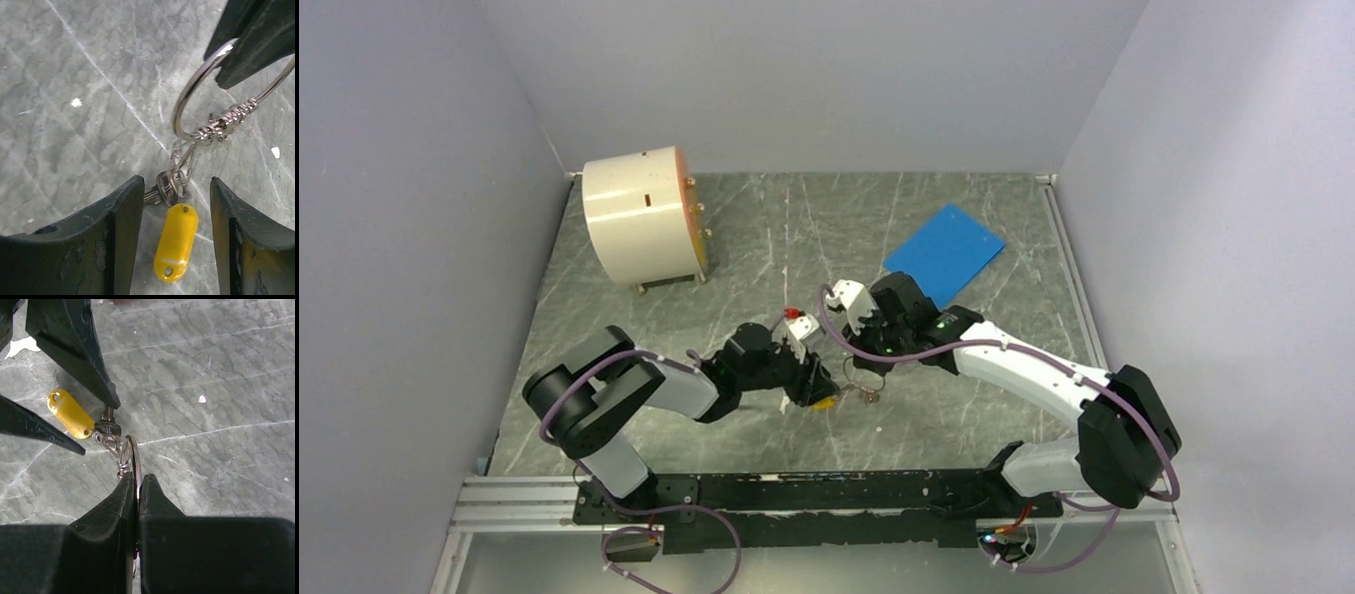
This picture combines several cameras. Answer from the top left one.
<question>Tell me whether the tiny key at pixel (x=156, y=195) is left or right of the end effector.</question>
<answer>left</answer>
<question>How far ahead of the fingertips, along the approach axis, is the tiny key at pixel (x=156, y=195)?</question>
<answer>5mm</answer>
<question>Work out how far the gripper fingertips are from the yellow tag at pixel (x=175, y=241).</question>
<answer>38mm</answer>
